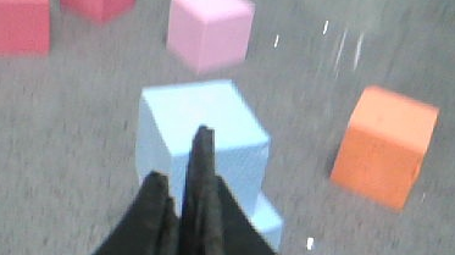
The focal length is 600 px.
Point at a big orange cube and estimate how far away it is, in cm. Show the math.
Pixel: (388, 136)
Endpoints: (366, 196), (402, 96)
Apparent span = sqrt((402 - 366)**2 + (196 - 96)**2) = 106 px
Actual span ~ 8.6 cm
Distance from the camera = focal length * actual span / apparent span = 600 * 8.6 / 106 = 48.7 cm
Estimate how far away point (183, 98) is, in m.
0.355
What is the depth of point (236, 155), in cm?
33.0
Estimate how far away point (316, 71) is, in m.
0.631
